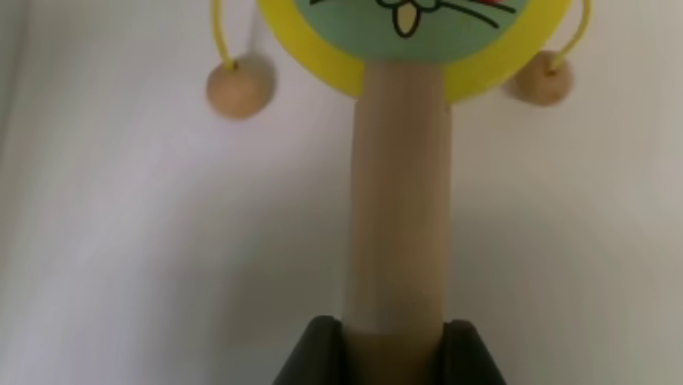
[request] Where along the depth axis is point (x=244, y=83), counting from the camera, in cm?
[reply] 13.2 cm
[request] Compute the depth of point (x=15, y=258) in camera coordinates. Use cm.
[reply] 12.7 cm
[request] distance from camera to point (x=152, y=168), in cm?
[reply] 13.1 cm
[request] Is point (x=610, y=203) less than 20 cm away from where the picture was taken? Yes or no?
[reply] Yes
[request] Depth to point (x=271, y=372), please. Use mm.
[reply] 122 mm
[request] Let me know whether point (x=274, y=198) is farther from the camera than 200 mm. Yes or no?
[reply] No
